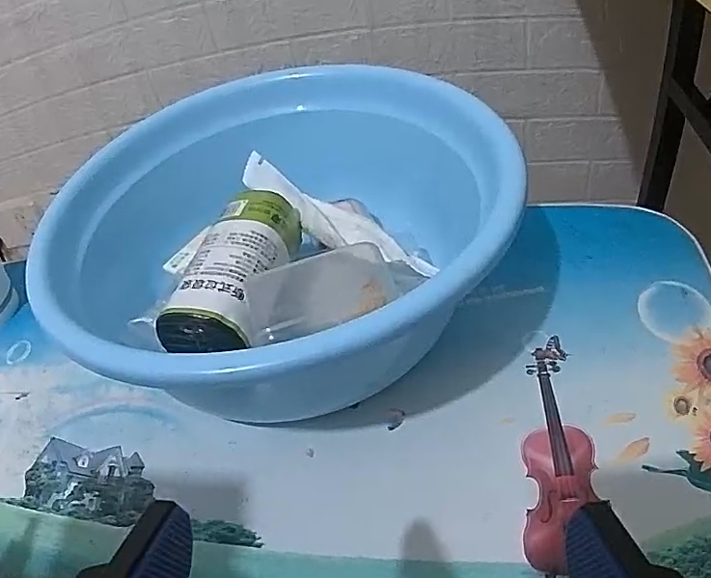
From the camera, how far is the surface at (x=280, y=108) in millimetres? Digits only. 380
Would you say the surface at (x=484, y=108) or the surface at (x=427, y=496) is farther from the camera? surface at (x=484, y=108)
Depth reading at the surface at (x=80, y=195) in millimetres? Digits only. 318
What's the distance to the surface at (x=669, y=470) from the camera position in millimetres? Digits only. 242
